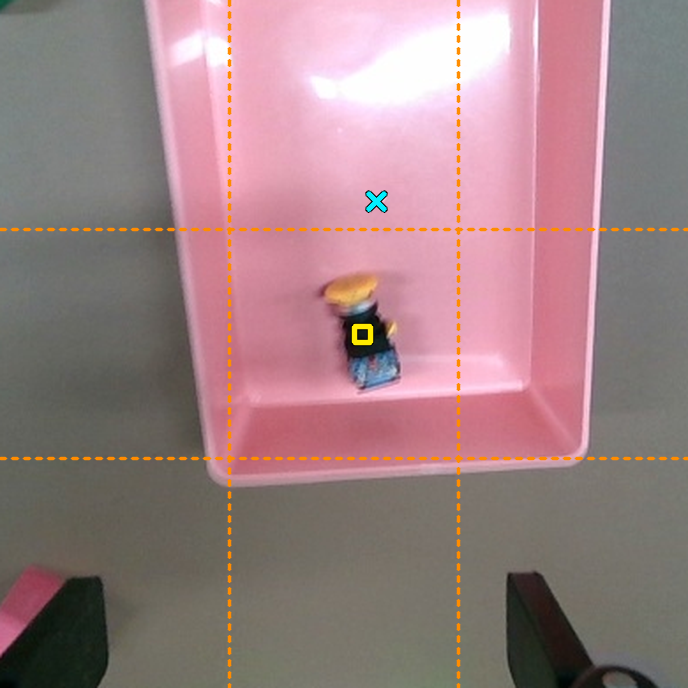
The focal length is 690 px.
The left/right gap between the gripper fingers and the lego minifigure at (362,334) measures 2 centimetres right.
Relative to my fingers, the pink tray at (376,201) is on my right.
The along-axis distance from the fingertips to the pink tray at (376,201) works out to 33 centimetres.
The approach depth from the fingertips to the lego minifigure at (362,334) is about 33 centimetres.
